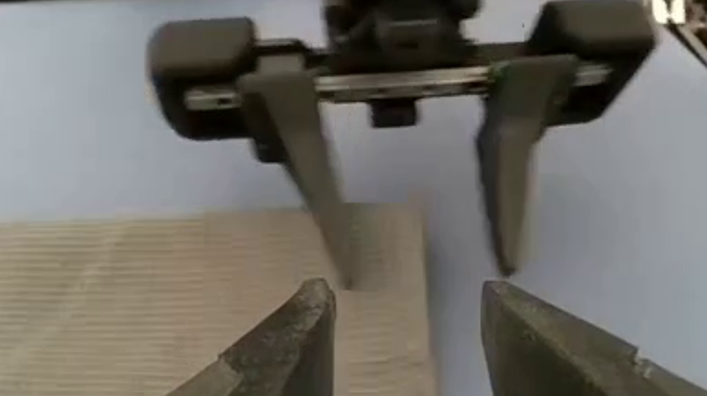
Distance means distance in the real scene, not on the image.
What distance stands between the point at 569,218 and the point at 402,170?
82 millimetres

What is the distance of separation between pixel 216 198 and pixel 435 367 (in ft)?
0.462

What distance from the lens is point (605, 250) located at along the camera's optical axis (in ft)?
0.803

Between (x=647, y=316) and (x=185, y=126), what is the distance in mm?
192

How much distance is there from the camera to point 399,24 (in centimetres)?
21.8

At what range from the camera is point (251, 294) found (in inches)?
9.46

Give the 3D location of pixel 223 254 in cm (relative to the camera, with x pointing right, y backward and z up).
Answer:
(-5.7, -25.8, -2.5)

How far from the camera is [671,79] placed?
338mm

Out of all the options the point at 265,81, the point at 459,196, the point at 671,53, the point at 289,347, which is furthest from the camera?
the point at 671,53

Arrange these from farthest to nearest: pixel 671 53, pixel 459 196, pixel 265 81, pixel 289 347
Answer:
pixel 671 53, pixel 459 196, pixel 265 81, pixel 289 347

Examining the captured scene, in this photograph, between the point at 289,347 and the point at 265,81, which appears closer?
the point at 289,347

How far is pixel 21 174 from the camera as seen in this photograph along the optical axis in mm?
320

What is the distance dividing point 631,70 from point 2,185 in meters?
0.309

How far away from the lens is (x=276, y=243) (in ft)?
0.854

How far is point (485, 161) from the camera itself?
22.2 cm

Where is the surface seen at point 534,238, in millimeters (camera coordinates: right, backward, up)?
(78, -253, -17)

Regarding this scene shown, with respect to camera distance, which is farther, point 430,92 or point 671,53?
point 671,53

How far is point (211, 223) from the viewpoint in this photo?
27.4 centimetres

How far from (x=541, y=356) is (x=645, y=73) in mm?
317

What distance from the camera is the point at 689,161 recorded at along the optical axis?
0.283m

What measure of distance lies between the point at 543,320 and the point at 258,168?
0.237 metres

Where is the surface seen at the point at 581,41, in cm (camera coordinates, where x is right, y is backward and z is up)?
(8.2, -21.5, 5.7)
